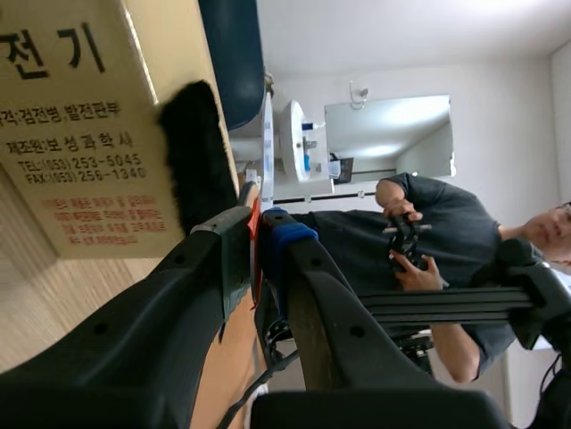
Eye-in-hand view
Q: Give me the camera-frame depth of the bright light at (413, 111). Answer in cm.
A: The camera is 289.5 cm from the bright light at (413, 111).
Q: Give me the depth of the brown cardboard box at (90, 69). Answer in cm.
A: The camera is 15.5 cm from the brown cardboard box at (90, 69).
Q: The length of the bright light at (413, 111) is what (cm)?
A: around 49.8 cm
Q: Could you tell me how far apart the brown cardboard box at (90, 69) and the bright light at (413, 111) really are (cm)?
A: Close to 305.8 cm.
